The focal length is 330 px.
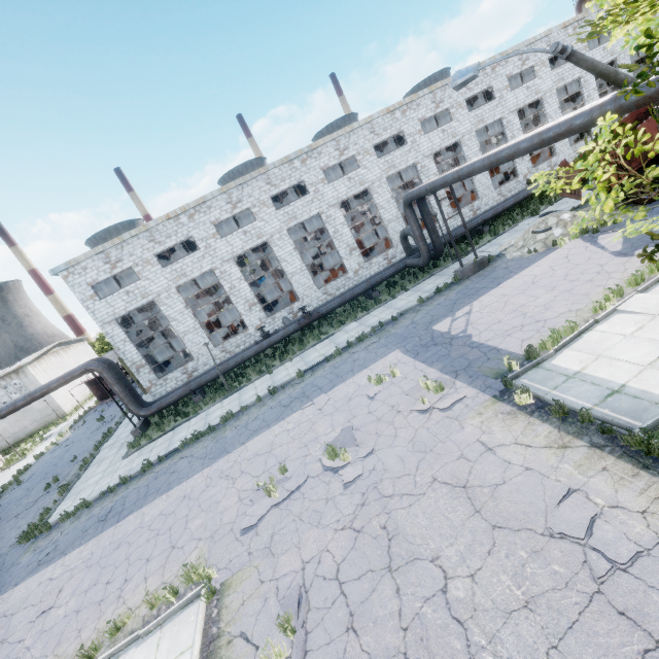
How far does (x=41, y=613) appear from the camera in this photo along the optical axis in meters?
9.56

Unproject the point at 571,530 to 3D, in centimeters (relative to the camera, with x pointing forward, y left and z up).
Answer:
(519, -382, -317)

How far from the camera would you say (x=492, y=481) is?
6.61m

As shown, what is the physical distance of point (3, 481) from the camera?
2670 centimetres

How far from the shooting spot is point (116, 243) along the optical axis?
21.6 meters

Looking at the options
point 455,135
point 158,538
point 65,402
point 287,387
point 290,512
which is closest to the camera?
point 290,512

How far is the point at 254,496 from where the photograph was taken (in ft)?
31.7

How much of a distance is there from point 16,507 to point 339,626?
2360cm

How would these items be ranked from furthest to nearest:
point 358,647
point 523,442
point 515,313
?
point 515,313, point 523,442, point 358,647

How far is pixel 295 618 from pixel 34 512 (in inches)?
747

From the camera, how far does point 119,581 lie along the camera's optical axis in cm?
923

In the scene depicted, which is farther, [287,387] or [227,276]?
[227,276]

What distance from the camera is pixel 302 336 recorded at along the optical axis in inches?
891

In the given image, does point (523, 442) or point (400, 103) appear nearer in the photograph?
point (523, 442)

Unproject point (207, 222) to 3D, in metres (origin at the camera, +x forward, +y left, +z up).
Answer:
(23.14, 8.57, 7.48)

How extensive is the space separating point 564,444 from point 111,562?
12.9 meters

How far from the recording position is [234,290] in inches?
959

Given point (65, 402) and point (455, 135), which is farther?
point (65, 402)

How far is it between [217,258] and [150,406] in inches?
425

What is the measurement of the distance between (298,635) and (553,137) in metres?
14.1

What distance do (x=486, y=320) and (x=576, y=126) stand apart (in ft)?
21.0

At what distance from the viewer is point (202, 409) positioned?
19000 millimetres

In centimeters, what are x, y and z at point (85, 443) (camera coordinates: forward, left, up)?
(2505, 1851, -865)
